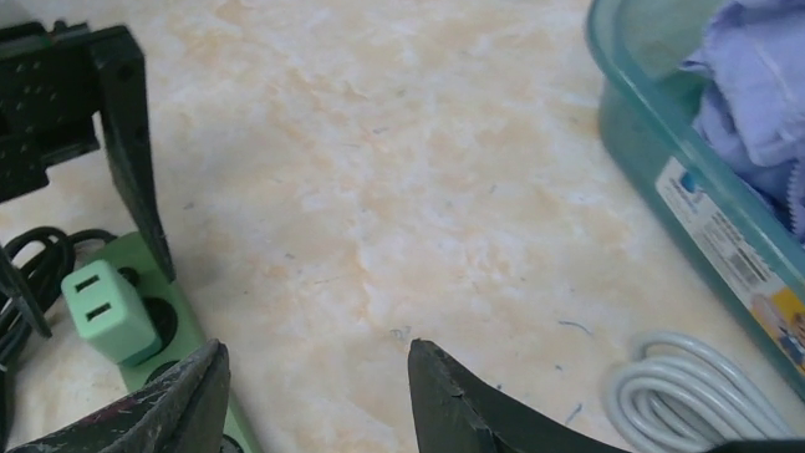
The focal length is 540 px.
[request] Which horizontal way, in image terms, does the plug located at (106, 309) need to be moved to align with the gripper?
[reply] right
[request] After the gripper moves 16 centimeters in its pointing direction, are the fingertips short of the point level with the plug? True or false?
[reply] false
